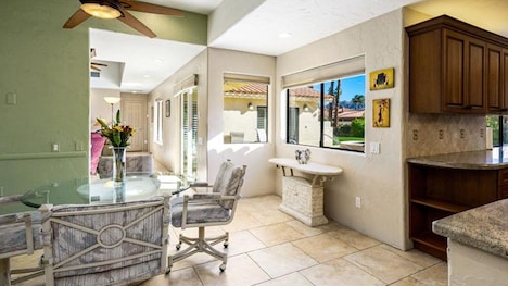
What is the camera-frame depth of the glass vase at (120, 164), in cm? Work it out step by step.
Edges: (119, 146), (119, 182)
Actual span across the view ≈ 34.8 cm
Apparent span = 182 - 146 = 36 px
Focal length ≈ 270 px
Distance from the camera = focal length × actual span / apparent span = 270 × 34.8 / 36 = 261.0 cm
